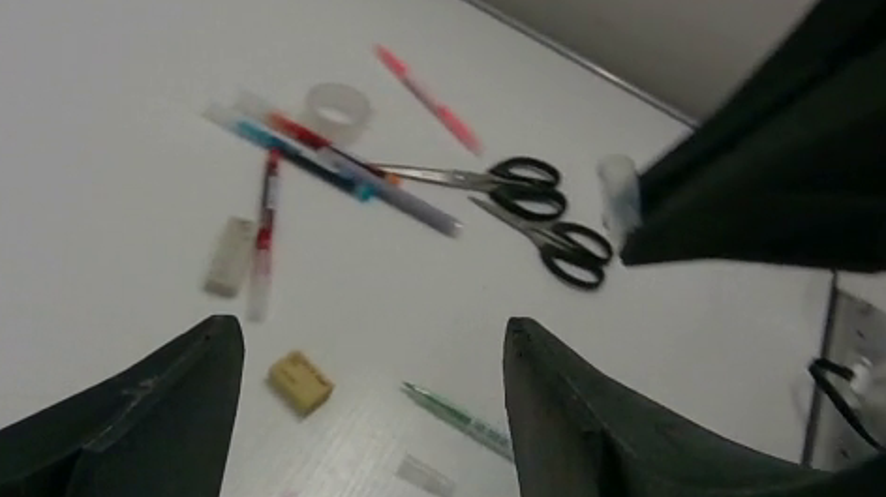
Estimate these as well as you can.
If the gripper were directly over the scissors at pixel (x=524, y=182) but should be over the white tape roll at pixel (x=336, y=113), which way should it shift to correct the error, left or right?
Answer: Left
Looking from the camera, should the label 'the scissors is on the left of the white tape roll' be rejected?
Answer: Yes
